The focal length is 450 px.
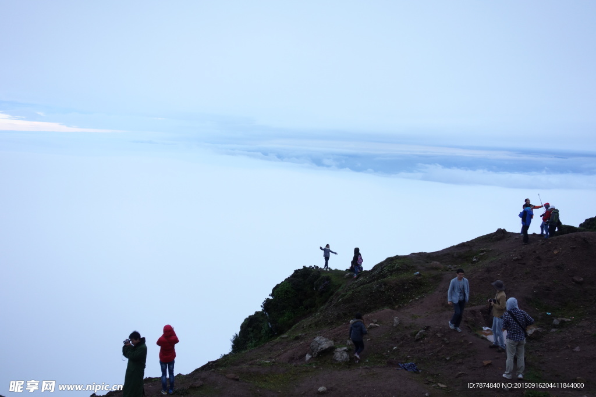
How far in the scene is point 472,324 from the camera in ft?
51.9

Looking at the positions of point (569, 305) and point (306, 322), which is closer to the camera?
point (569, 305)

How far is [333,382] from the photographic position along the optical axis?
1314 centimetres

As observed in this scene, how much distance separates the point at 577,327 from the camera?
15328 millimetres

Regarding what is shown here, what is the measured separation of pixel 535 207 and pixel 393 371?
13216mm

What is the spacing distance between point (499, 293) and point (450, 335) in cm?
283

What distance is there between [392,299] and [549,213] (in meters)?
9.10

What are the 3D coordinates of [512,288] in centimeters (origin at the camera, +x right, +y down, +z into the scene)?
(886, 373, 1844)

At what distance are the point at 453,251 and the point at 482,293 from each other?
8.28 meters

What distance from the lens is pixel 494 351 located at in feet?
43.9

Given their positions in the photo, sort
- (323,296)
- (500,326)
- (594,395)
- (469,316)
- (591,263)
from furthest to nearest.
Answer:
(323,296) > (591,263) > (469,316) > (500,326) > (594,395)

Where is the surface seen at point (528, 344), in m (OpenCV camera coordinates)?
(7.63, 4.84, 14.79)

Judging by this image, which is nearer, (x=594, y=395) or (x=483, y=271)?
(x=594, y=395)

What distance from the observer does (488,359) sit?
42.8 feet

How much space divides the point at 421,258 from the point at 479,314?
1081 cm

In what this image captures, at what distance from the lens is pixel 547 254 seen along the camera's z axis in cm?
2044

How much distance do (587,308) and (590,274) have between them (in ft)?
8.50

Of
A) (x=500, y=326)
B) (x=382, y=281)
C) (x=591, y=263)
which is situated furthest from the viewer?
(x=382, y=281)

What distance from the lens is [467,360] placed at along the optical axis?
1345cm

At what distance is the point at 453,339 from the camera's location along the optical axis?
47.9 ft

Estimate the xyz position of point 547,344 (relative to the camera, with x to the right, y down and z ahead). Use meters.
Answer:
(8.09, 4.73, 14.44)

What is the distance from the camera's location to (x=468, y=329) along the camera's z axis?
15.1m
